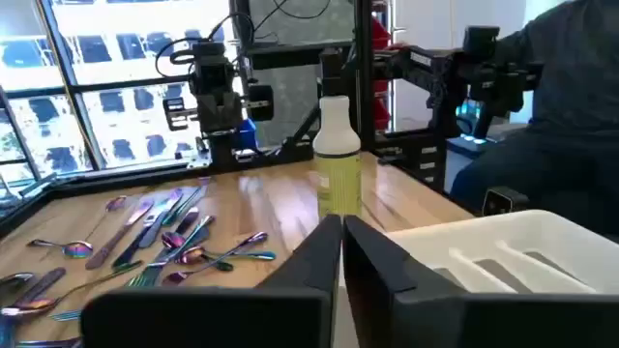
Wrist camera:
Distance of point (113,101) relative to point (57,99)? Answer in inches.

15.7

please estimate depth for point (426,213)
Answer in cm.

48.2

